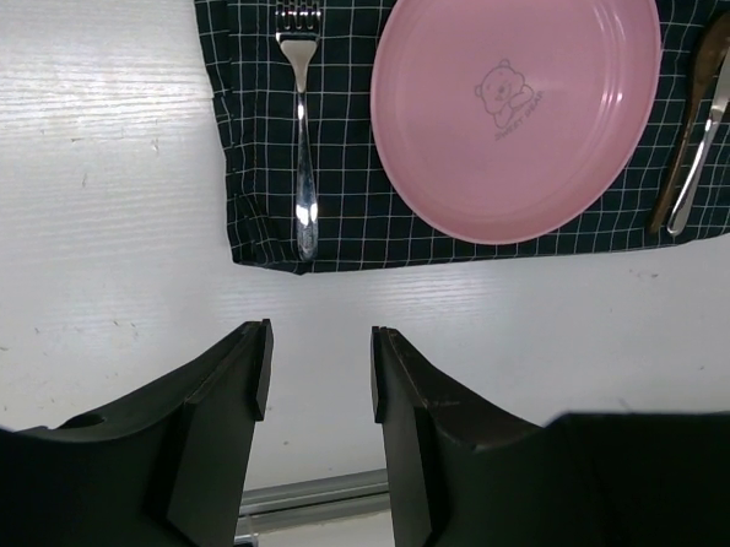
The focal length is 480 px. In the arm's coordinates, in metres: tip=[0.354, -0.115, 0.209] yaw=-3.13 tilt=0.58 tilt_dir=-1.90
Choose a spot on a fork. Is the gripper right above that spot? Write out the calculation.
Fork: at (297, 12)
Spot straight below the gripper: (269, 215)
Offset right in the picture: about 0.020 m
Offset up in the picture: about 0.122 m
Picture right, in the arm's axes = (cos(yaw), sin(yaw)) = (cos(-3.13), sin(-3.13)) = (-1.000, -0.012)
Picture up, in the arm's axes = (-sin(yaw), cos(yaw)) = (0.012, -1.000)
Move = offset right * picture right + offset up * picture up = 0.020 * (-1.000, -0.012) + 0.122 * (0.012, -1.000) = (-0.019, -0.122) m
Goal = tip + move = (0.354, -0.115) + (-0.019, -0.122) = (0.335, -0.237) m
Length of the move = sqrt((-0.019)^2 + (-0.122)^2) = 0.123 m
Lined up (within 0.02 m)? 0.123 >= 0.02, so no
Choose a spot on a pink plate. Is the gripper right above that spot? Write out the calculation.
Pink plate: at (513, 93)
Spot straight below the gripper: (269, 215)
Offset right in the picture: about 0.168 m
Offset up in the picture: about 0.080 m
Picture right, in the arm's axes = (cos(yaw), sin(yaw)) = (cos(-3.13), sin(-3.13)) = (-1.000, -0.012)
Picture up, in the arm's axes = (-sin(yaw), cos(yaw)) = (0.012, -1.000)
Move = offset right * picture right + offset up * picture up = 0.168 * (-1.000, -0.012) + 0.080 * (0.012, -1.000) = (-0.167, -0.082) m
Goal = tip + move = (0.354, -0.115) + (-0.167, -0.082) = (0.187, -0.197) m
Length of the move = sqrt((-0.167)^2 + (-0.082)^2) = 0.186 m
Lined up (within 0.02 m)? 0.186 >= 0.02, so no
